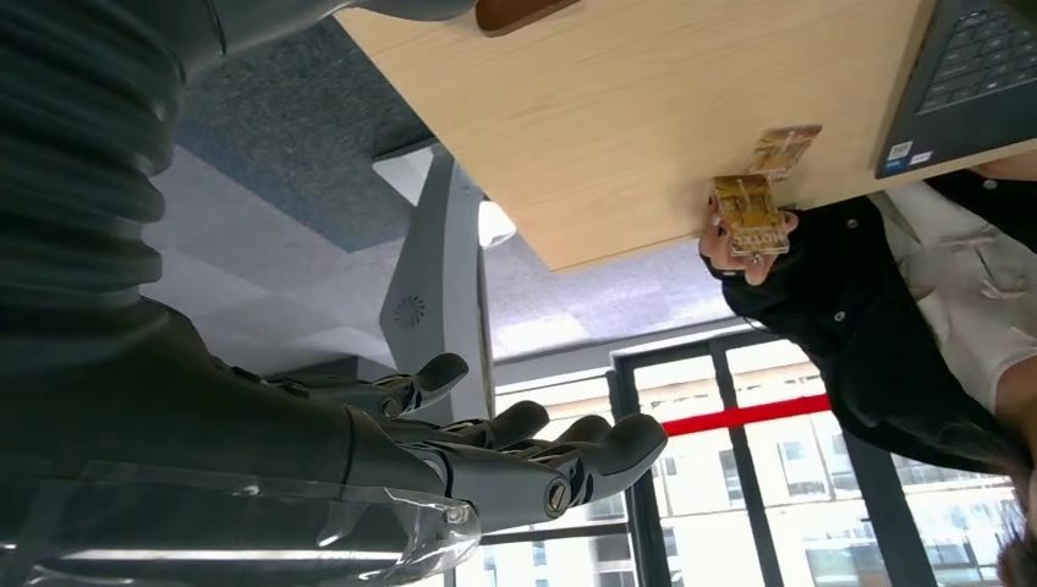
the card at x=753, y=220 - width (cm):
5.1
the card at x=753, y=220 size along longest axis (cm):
8.2
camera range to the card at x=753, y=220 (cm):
50.8
